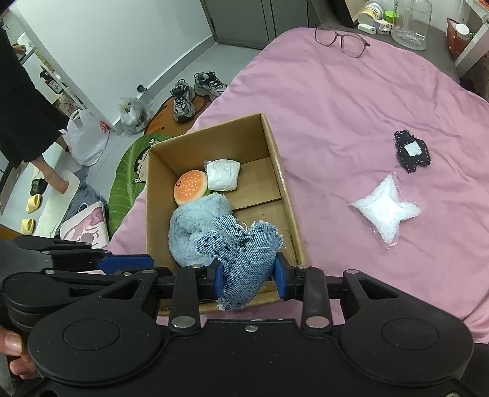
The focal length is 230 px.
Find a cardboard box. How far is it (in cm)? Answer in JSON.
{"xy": [245, 140], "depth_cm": 29.2}
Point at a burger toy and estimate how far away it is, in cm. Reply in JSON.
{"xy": [191, 186], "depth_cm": 30.1}
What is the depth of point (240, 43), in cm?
124.3
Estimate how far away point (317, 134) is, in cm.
33.8
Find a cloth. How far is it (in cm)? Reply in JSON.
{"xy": [247, 254], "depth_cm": 12.1}
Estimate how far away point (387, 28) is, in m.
0.45
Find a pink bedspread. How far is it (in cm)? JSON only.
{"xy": [333, 109], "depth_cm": 34.9}
